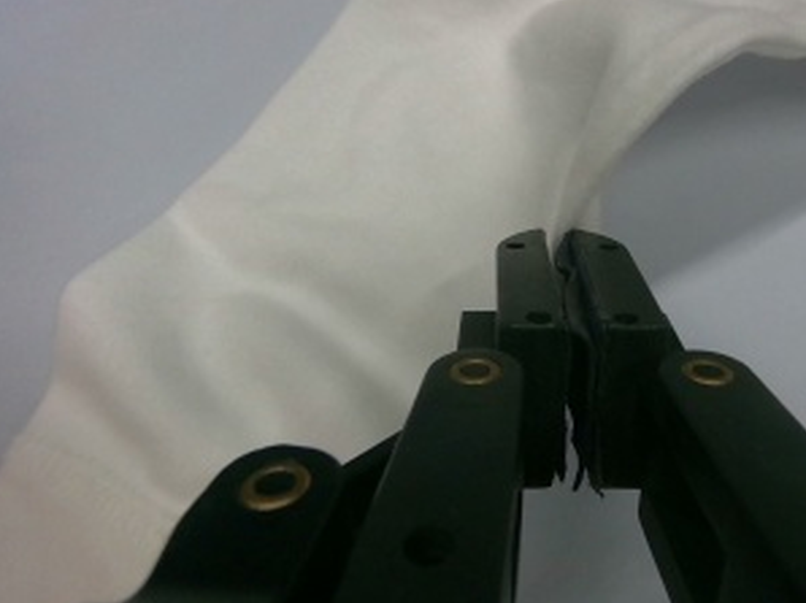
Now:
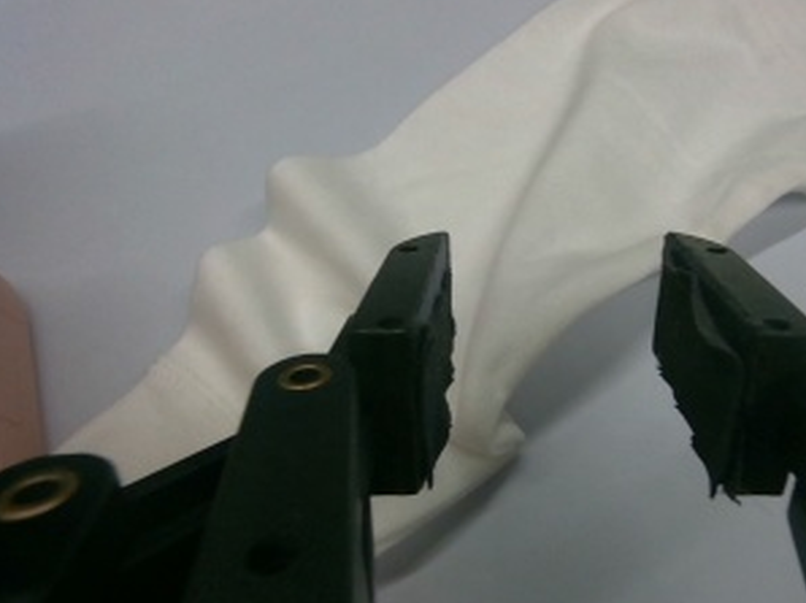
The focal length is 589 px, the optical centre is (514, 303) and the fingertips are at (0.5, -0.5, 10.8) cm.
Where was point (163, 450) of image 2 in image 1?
[45, 557]
